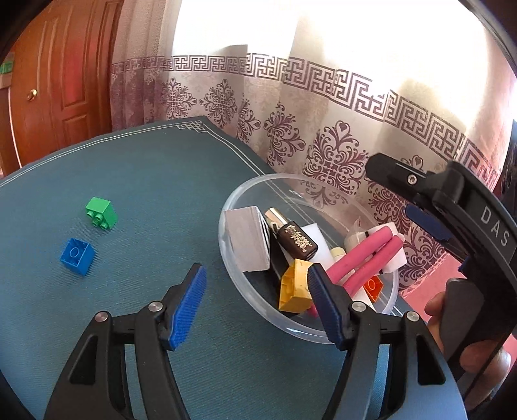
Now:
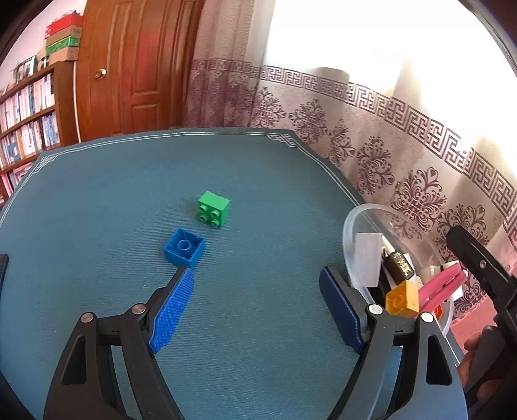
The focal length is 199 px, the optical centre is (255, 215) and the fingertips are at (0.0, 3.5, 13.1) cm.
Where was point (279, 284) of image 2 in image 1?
[160, 279]
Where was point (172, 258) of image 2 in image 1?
[67, 266]
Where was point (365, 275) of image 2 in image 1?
[243, 258]
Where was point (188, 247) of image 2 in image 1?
[77, 254]
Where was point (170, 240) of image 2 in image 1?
[64, 250]
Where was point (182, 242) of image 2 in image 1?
[73, 250]
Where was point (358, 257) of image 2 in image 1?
[233, 238]
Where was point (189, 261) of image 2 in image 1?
[77, 267]
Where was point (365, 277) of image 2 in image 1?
[243, 260]
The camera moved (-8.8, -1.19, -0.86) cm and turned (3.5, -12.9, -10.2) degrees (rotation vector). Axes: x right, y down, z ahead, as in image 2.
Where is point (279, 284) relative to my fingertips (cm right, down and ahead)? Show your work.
Same point in image 1: (160, 279)
Lens distortion: too large to triangulate
Depth ≈ 19.5 cm
Right of the camera ≈ 2.5 cm
Down from the camera ≈ 7.0 cm
Offset = (right, down, depth) - fingertips = (2.5, 7.0, 19.5) - (0.0, 3.5, 13.1) = (2.5, 3.5, 6.4) cm
Would closing now pinch that exact spot? no
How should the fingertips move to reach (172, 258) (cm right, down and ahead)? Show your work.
Same point in image 1: (67, 266)
Lens distortion: too large to triangulate
Depth ≈ 18.1 cm
Right of the camera ≈ -8.2 cm
Down from the camera ≈ 4.2 cm
Offset = (right, down, depth) - fingertips = (-8.2, 4.2, 18.1) - (0.0, 3.5, 13.1) = (-8.2, 0.7, 5.0) cm
Would closing now pinch that exact spot? no
